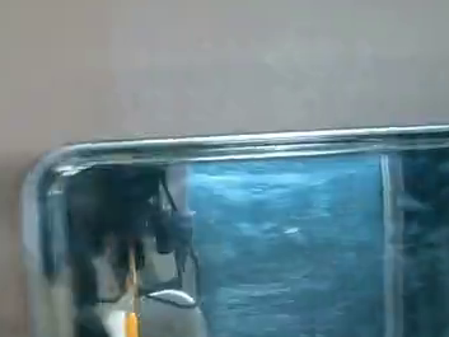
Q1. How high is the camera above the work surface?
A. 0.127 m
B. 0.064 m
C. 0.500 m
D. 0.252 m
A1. D. 0.252 m

